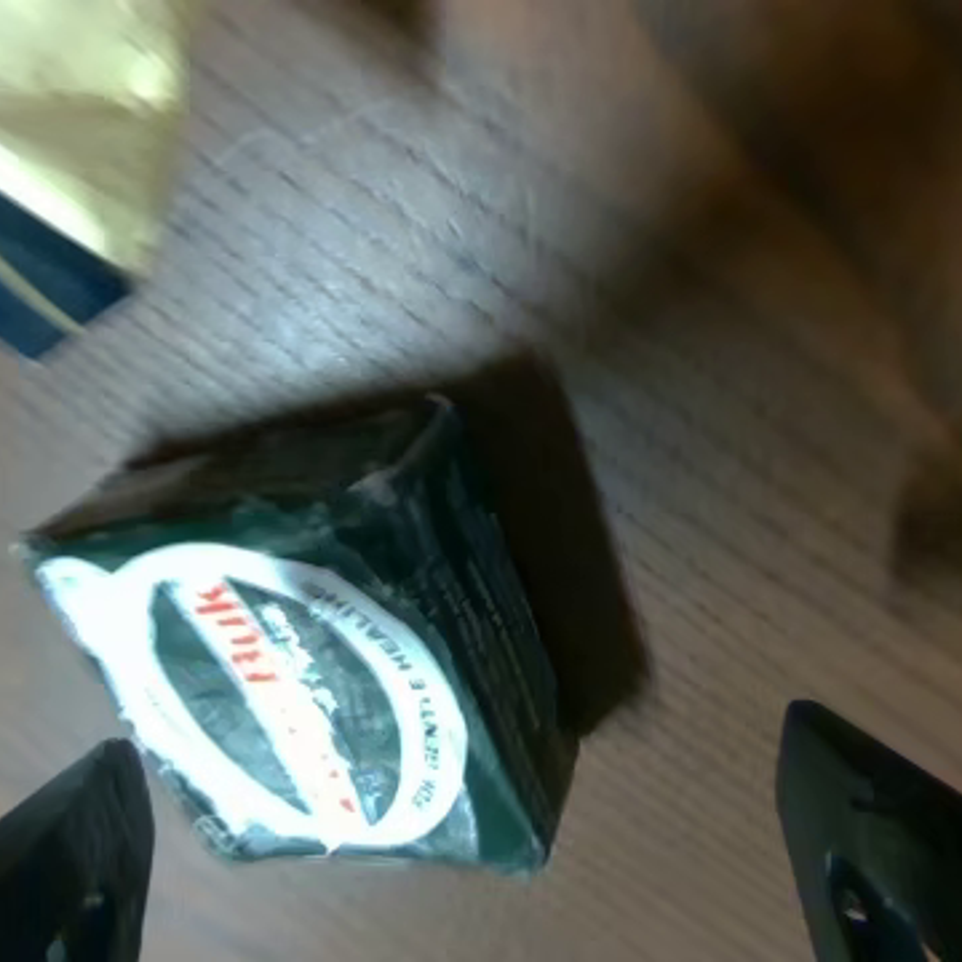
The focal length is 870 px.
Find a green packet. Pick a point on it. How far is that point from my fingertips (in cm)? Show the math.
Where the fingertips would meet: at (436, 795), depth ≈ 9.5 cm
Green packet: at (276, 575), depth ≈ 10.5 cm
Ahead = object depth - fingertip depth = 10.5 - 9.5 = 1.0 cm
Right of the fingertips ≈ -1.9 cm
Down from the fingertips ≈ -2.3 cm
Straight-line distance = √(ahead² + right² + down²) = √(1.0² + (-1.9)² + (-2.3)²) = 3.1 cm
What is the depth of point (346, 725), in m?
0.11
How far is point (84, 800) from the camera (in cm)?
7.9
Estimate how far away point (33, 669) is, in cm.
17.6
